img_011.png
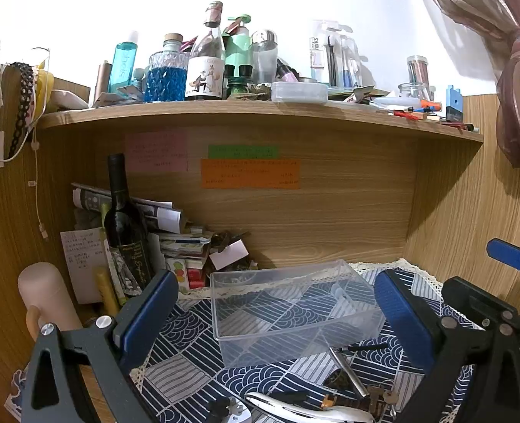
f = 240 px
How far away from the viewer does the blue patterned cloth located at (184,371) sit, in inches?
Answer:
around 10.4 inches
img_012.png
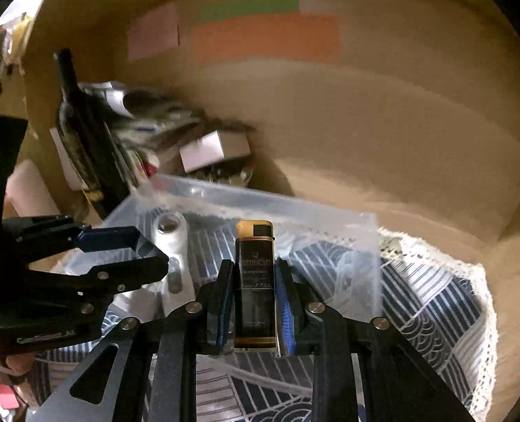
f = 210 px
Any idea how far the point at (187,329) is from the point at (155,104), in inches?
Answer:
around 12.8 inches
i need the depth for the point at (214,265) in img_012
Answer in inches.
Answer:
around 9.1 inches
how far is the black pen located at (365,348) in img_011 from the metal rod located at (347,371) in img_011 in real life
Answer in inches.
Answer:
around 2.6 inches
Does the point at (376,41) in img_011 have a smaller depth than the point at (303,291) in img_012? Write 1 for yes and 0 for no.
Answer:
0
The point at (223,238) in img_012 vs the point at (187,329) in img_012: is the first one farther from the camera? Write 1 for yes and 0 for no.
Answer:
1
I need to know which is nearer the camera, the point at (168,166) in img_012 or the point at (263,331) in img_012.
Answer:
the point at (263,331) in img_012
